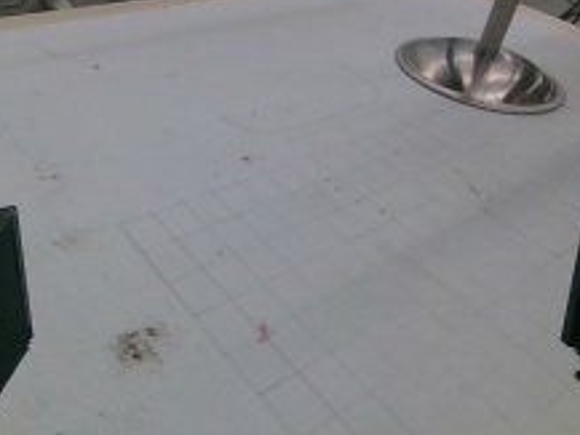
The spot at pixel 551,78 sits 21.2 inches from the camera.
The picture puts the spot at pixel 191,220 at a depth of 12.2 inches.
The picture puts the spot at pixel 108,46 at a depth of 18.0 inches.
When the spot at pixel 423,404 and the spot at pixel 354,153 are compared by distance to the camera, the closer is the spot at pixel 423,404.
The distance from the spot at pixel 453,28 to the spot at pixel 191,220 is 17.3 inches.
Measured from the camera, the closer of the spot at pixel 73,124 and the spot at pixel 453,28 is the spot at pixel 73,124.
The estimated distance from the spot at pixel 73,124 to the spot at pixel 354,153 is 7.3 inches.
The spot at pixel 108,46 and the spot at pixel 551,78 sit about 15.4 inches from each other.
